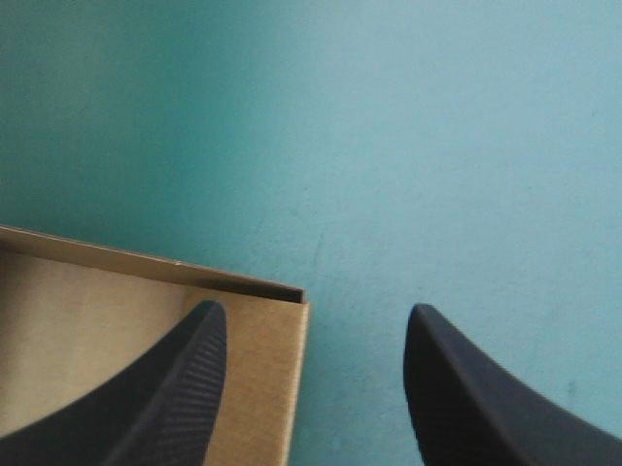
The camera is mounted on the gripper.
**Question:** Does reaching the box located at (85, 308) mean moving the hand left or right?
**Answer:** left

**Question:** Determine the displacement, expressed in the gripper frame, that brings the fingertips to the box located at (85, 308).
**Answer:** left: 0.158 m, down: 0.109 m, forward: 0.186 m

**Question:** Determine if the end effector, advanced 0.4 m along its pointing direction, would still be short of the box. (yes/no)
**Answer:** no

